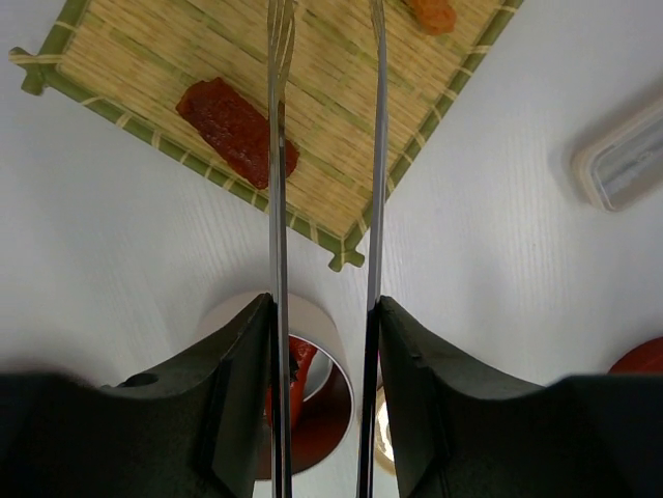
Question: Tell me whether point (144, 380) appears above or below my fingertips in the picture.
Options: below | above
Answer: below

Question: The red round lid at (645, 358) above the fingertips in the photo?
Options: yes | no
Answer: no

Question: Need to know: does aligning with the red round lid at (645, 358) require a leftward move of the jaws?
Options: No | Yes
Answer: No

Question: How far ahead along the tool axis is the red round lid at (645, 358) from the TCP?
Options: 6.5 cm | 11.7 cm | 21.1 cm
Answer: 6.5 cm

